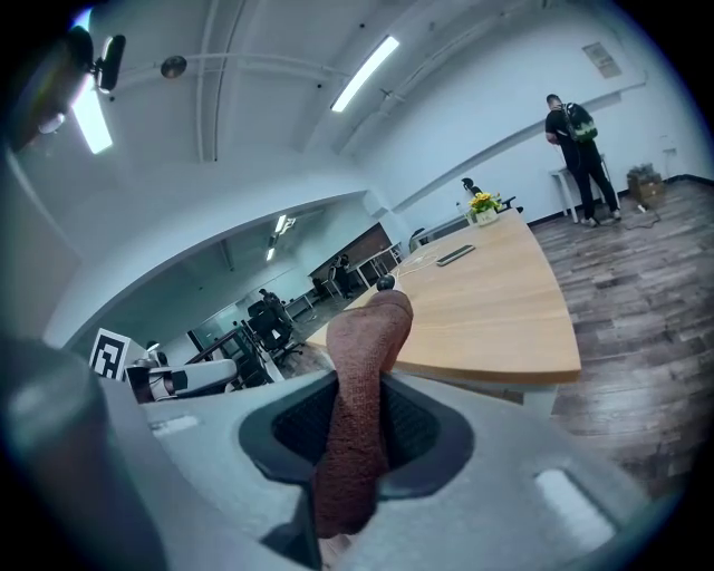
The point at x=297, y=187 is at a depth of 2.4 m.
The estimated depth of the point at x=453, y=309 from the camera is 0.3 m.
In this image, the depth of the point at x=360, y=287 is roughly 5.0 m.
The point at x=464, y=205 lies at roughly 2.0 m from the camera.
